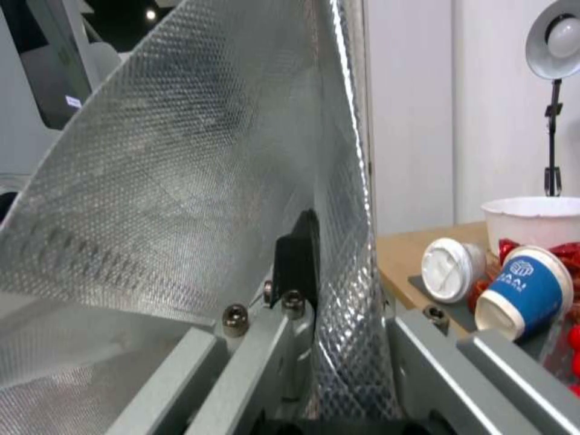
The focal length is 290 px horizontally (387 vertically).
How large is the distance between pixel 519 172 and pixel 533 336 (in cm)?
84.5

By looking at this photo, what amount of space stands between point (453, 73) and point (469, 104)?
5.68 inches

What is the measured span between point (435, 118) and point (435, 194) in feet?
0.851

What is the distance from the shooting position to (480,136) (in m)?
1.208

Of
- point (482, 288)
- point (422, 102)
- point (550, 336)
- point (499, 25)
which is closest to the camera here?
point (550, 336)

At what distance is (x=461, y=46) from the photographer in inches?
49.68

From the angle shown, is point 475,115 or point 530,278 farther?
point 475,115

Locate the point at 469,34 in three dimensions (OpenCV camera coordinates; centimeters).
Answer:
(73.1, -57.6, 120.2)

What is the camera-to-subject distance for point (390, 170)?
1322 mm

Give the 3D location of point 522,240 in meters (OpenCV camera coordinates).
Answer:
(0.476, 0.034, 0.602)

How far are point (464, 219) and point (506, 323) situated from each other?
1.106 metres

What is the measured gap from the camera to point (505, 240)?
1.965ft

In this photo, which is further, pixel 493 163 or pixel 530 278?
pixel 493 163

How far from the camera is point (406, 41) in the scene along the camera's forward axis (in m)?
1.247

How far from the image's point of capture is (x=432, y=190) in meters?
1.361

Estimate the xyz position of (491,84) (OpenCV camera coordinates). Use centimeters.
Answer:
(76.4, -39.0, 111.9)

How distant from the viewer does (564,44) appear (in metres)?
0.588

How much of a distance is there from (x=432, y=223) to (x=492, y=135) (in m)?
0.379

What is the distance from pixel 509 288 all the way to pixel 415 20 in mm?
1132

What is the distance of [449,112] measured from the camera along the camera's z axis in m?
1.310

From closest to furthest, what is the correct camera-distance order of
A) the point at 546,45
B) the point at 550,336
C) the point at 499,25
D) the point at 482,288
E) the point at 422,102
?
the point at 550,336 → the point at 482,288 → the point at 546,45 → the point at 499,25 → the point at 422,102

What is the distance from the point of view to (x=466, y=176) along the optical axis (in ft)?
4.306

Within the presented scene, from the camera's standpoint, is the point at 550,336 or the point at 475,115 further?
the point at 475,115
